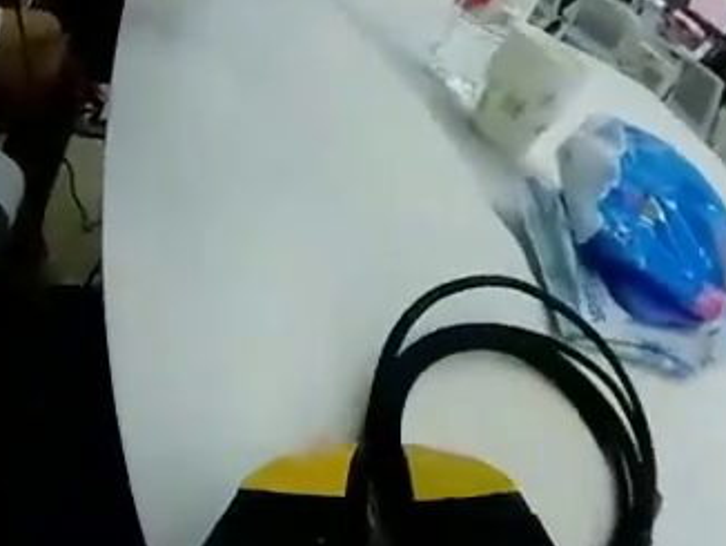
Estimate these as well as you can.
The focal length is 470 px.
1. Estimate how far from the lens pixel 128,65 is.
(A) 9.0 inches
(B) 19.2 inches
(A)
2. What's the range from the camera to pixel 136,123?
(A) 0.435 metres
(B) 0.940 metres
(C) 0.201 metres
(C)
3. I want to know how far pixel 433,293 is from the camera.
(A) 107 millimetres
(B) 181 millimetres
(B)
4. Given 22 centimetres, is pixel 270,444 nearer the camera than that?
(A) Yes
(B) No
(A)
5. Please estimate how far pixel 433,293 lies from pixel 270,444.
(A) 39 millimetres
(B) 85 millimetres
(B)
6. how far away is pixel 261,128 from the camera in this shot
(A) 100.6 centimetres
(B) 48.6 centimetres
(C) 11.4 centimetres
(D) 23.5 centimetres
(D)
